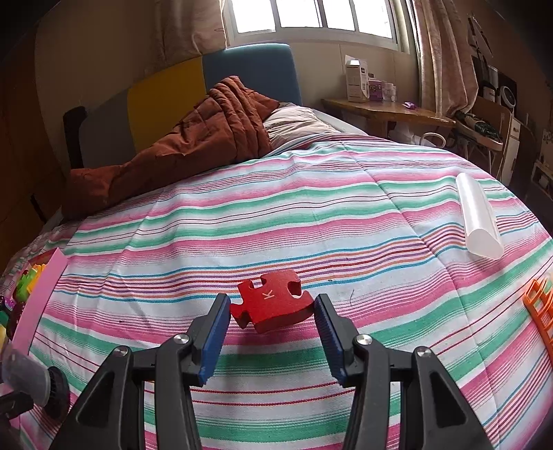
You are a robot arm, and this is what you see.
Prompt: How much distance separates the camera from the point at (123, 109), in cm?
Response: 64.5 cm

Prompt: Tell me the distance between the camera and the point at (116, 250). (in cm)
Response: 22.4 cm

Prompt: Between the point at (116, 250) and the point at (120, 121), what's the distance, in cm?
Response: 86.1 cm

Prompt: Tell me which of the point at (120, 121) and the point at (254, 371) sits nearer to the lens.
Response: the point at (254, 371)

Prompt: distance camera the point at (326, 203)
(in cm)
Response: 22.9 cm

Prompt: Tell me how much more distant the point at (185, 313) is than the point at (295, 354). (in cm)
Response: 3.3 cm

